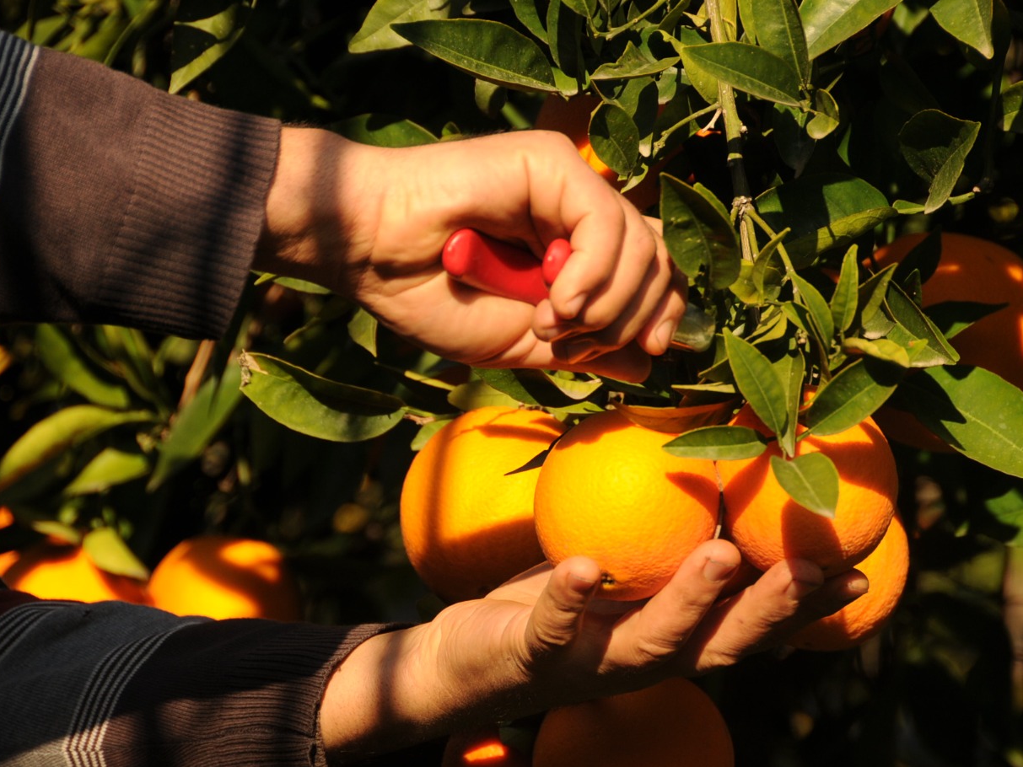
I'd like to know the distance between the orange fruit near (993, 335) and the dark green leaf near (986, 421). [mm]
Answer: approx. 77 mm
